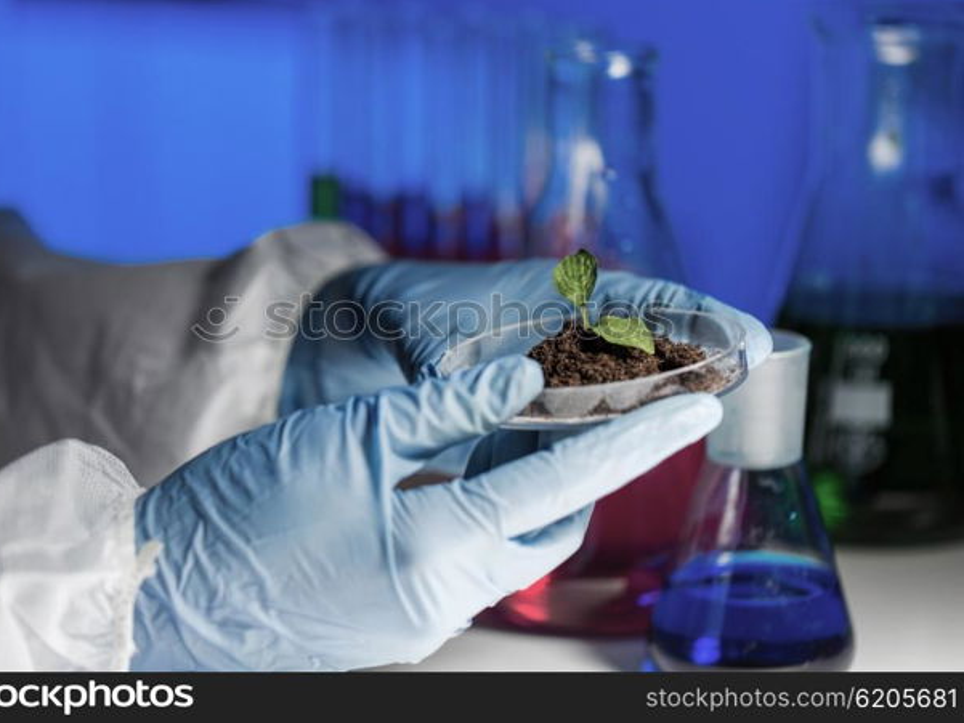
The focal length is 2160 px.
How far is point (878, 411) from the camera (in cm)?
81.0
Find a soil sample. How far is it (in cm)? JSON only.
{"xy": [616, 361], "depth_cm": 60.7}
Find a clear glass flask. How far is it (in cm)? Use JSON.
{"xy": [756, 541], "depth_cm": 69.0}
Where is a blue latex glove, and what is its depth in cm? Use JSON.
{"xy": [368, 539], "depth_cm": 61.8}
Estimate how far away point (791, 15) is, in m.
1.082
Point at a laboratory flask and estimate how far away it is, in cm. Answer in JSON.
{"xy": [635, 244], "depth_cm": 78.2}
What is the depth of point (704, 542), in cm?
69.2
